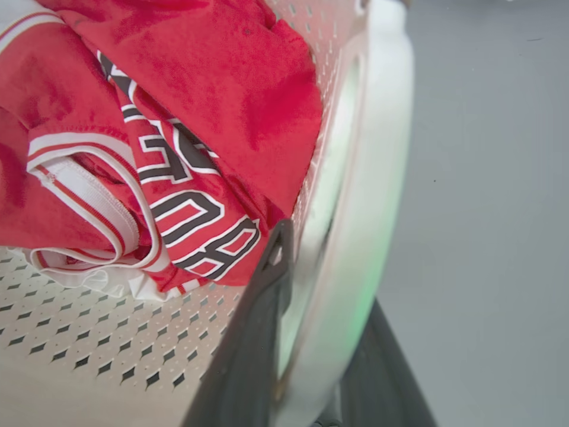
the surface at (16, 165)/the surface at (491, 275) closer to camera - the surface at (16, 165)
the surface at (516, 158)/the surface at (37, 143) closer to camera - the surface at (37, 143)
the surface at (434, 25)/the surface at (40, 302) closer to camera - the surface at (40, 302)
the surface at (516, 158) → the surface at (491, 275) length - 14 cm
